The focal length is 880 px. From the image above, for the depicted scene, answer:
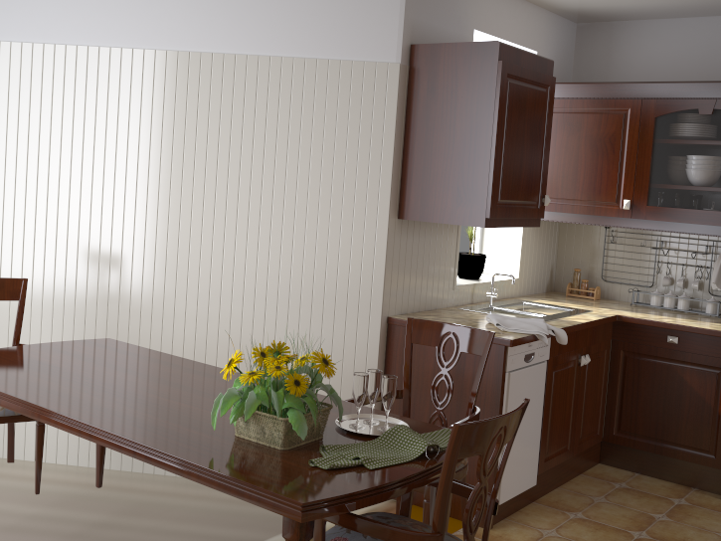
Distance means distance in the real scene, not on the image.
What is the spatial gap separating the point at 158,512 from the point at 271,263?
1164mm

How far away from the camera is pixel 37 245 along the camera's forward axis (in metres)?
4.02

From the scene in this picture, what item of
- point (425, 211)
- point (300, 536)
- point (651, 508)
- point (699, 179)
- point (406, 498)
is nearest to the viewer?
point (300, 536)

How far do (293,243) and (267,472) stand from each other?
6.67ft

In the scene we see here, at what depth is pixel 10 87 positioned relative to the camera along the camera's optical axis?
394cm

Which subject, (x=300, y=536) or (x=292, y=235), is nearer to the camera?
(x=300, y=536)

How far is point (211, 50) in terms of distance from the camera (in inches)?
153

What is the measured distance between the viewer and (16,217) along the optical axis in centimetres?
401

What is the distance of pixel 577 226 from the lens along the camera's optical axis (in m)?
5.38

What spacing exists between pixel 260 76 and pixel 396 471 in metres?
2.30

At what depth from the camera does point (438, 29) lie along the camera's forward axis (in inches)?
160

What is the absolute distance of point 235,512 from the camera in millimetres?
3724

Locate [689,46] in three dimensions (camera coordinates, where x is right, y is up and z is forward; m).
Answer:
(1.84, 1.25, 4.95)

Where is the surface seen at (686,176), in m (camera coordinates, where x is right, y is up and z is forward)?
(1.66, 0.48, 4.55)

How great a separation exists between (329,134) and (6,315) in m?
1.74

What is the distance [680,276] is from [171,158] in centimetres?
291

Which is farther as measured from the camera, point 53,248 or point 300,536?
point 53,248

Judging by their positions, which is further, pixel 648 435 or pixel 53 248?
pixel 648 435

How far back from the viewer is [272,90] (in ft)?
12.7

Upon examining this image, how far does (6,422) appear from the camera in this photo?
311 centimetres

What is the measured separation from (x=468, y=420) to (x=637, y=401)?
2086 mm

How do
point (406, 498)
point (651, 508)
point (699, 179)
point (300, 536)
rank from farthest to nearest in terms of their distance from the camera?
point (699, 179) > point (651, 508) > point (406, 498) > point (300, 536)

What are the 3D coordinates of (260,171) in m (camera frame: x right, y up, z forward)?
(-0.45, 0.44, 3.92)
